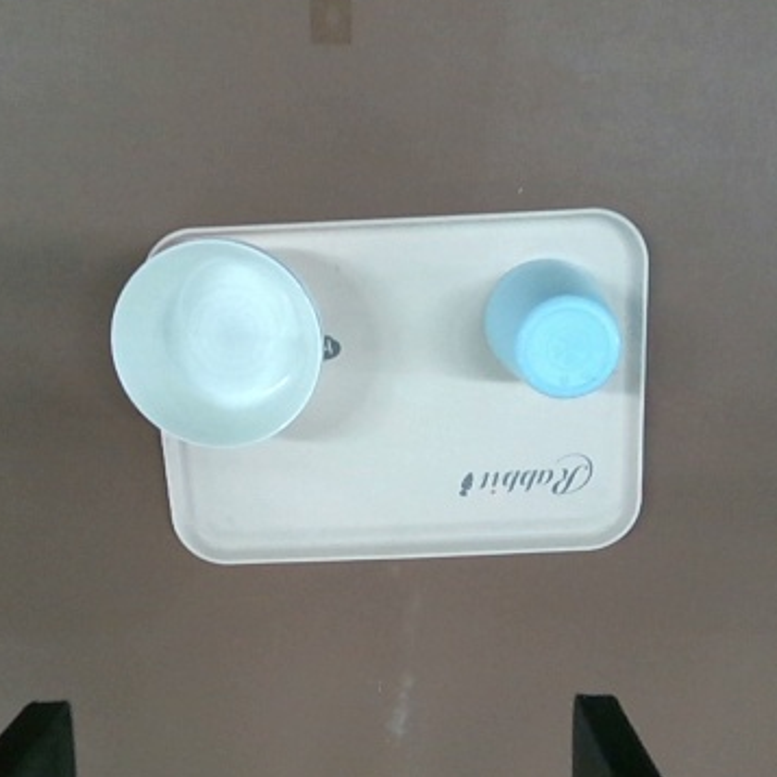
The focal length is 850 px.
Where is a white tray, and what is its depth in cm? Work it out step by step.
Position in the image: (421, 451)
Edge pixels: (400, 219), (414, 556)
Size in pixels = √((414 - 400)² + (556 - 219)²) = 337 px
Real size ≈ 22.2 cm
Depth = focal length · real size / size in pixels = 850 · 22.2 / 337 = 56.0 cm
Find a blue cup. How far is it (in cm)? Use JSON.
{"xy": [551, 325], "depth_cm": 42.1}
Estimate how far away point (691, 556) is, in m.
0.568
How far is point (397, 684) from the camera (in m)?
0.596
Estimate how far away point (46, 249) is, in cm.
52.4
